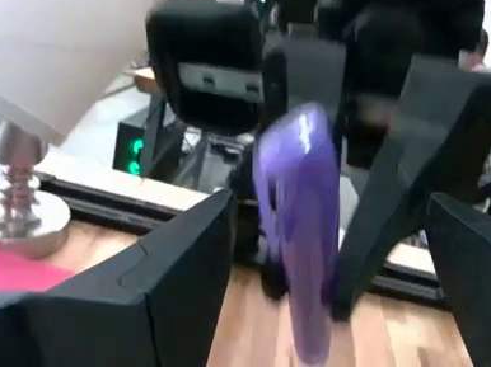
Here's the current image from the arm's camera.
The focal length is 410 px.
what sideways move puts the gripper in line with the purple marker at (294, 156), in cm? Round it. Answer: I'd say 1 centimetre to the left.
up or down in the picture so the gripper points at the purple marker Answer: Up, toward the purple marker.
